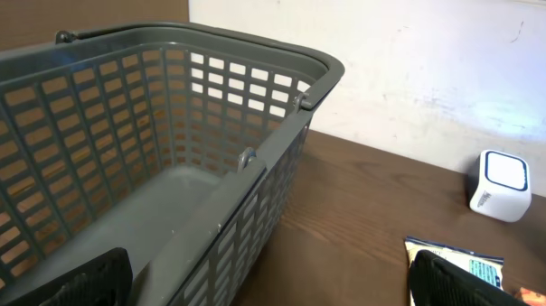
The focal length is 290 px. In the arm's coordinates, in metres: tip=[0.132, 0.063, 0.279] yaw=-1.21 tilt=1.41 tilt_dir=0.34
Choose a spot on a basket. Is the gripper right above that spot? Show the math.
Basket: pixel (127, 112)
Where the gripper would land: below the image
Offset right in the image: about -0.195 m
Offset up in the image: about 0.345 m
Image right, in the arm's axes = (cos(yaw), sin(yaw)) = (cos(-1.21), sin(-1.21)) = (0.353, -0.936)
Image up, in the arm's axes = (-sin(yaw), cos(yaw)) = (0.936, 0.353)
Move = offset right * image right + offset up * image up = -0.195 * (0.353, -0.936) + 0.345 * (0.936, 0.353) = (0.254, 0.304) m
New position = tip + move = (0.132, 0.063) + (0.254, 0.304) = (0.386, 0.367) m
Length of the move = sqrt(0.254^2 + 0.304^2) = 0.396 m
Lined up (within 0.02 m)? 0.396 >= 0.02, so no
